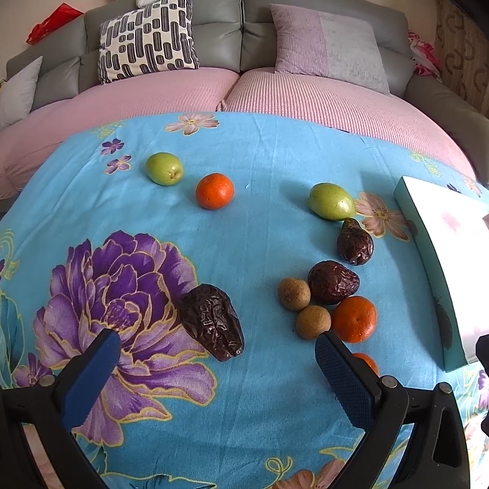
Reading the picture like a line of English text, which of the orange near (353, 319) or the wrinkled dark date would you reach first? the wrinkled dark date
Should a gripper that must stay clear of the orange near (353, 319) avoid moving left from the wrinkled dark date, as seen by the camera? no
